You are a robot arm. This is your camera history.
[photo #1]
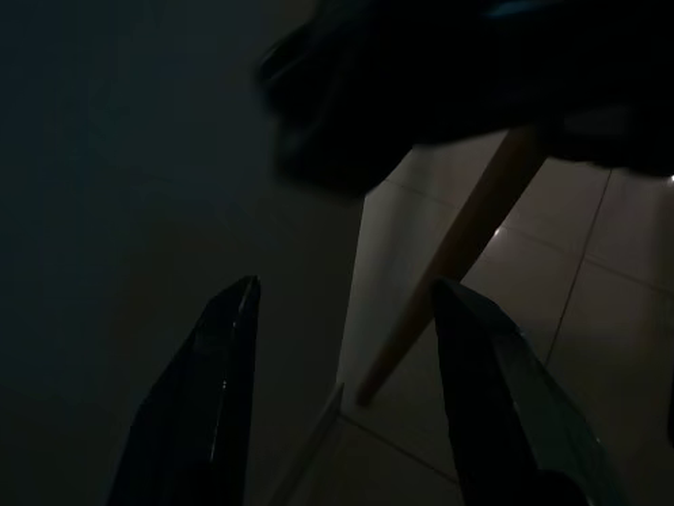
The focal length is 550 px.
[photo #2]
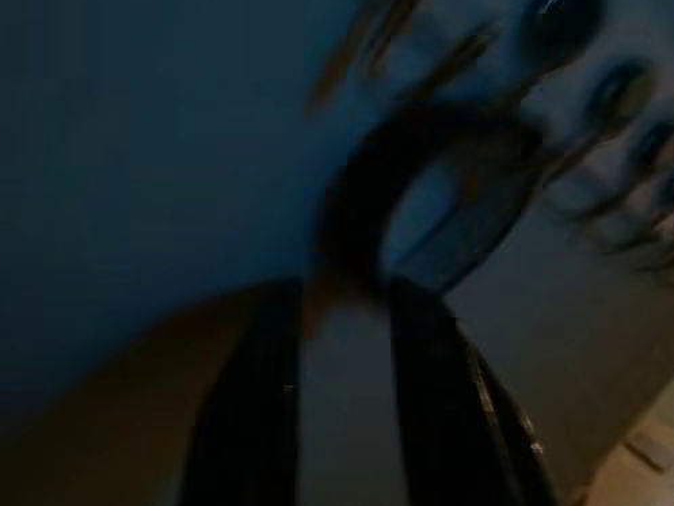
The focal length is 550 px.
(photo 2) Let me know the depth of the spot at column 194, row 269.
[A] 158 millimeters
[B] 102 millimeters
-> B
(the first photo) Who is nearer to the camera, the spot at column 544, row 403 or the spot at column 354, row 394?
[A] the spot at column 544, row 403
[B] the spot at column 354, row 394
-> A
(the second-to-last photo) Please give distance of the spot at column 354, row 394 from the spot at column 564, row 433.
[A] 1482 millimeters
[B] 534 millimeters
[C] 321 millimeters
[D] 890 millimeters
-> D
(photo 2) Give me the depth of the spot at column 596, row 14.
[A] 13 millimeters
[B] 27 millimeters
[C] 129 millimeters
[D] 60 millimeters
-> C
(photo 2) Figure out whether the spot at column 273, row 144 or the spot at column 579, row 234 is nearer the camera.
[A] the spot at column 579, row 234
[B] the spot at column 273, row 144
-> B
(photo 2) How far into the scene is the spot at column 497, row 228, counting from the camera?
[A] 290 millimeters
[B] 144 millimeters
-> B
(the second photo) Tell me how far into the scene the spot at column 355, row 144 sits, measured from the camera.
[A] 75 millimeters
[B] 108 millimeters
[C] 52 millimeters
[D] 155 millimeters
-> B
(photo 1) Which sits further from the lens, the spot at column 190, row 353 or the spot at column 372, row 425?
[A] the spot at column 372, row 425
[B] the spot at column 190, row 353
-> A
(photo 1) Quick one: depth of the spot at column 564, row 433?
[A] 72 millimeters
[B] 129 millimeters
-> A
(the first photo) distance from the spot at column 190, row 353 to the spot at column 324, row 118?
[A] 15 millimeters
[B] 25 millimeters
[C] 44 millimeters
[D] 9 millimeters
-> C
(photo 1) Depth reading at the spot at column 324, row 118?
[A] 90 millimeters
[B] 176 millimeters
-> A
